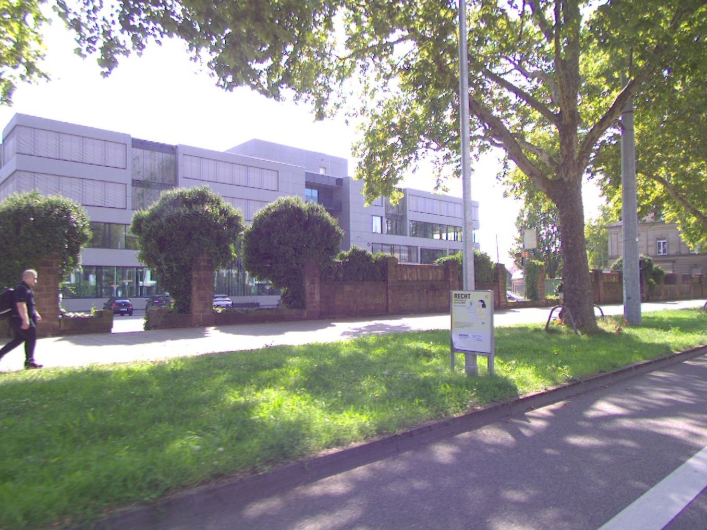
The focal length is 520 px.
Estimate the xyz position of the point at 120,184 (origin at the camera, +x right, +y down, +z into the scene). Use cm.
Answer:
(-2234, -741, 4799)

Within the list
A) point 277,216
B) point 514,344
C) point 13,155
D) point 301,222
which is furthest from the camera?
point 13,155

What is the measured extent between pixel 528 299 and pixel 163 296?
22.3m

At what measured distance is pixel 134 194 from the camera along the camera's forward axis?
49.4 m

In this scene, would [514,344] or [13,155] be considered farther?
[13,155]

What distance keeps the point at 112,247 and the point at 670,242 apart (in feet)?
224

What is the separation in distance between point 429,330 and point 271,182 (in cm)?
4975

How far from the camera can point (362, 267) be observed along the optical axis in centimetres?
2184

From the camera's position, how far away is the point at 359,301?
2156 centimetres

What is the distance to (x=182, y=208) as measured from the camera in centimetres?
1598

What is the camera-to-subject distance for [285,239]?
62.3ft

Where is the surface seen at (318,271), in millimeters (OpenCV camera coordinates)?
(-1390, 235, 19848)

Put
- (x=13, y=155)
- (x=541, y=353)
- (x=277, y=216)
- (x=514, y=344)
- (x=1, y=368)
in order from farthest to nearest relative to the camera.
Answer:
(x=13, y=155) > (x=277, y=216) > (x=514, y=344) > (x=541, y=353) > (x=1, y=368)

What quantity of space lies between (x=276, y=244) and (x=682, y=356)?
1280 cm

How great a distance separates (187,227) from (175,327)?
4.22 meters

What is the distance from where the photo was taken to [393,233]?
75823 mm

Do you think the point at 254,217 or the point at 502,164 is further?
the point at 502,164

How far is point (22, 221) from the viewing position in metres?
12.7

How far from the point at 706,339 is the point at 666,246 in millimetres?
67762

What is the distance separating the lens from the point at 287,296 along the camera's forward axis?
20.1 metres

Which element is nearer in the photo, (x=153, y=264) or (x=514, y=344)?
(x=514, y=344)

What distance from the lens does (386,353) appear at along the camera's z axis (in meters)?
9.14

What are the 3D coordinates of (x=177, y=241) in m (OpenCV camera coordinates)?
(-5.68, -0.73, 16.29)
